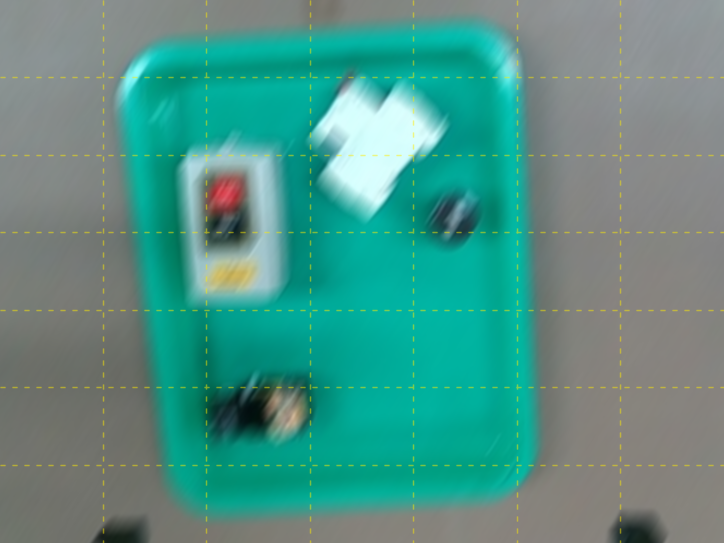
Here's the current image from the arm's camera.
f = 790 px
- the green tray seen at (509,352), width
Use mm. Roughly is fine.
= 261
